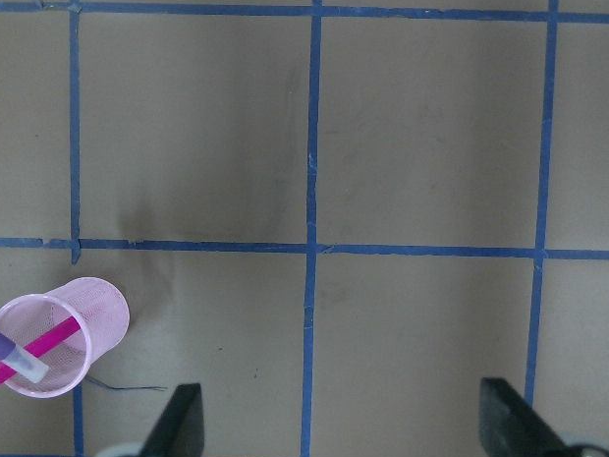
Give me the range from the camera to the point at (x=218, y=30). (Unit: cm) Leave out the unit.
45.8
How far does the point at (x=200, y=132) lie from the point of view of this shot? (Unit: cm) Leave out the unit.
46.7
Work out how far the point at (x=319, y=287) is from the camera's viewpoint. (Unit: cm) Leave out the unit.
48.1
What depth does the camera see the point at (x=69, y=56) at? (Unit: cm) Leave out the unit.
46.1
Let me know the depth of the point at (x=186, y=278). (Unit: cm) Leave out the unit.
48.1
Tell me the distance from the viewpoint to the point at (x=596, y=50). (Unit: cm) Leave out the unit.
45.8
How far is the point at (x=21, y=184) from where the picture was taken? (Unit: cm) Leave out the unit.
47.3
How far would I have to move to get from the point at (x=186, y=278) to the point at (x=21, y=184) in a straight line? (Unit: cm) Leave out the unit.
19.6
